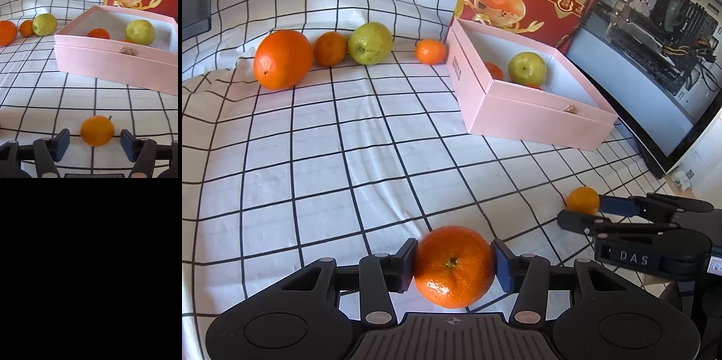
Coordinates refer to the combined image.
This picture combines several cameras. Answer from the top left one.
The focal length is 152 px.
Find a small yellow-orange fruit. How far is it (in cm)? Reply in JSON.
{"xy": [97, 130], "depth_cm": 14.7}
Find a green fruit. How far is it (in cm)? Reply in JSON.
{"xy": [140, 32], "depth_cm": 27.2}
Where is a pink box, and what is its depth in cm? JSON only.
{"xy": [119, 65], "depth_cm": 20.9}
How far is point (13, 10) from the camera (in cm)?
37.7
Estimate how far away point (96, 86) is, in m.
0.229
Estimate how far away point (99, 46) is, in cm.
19.8
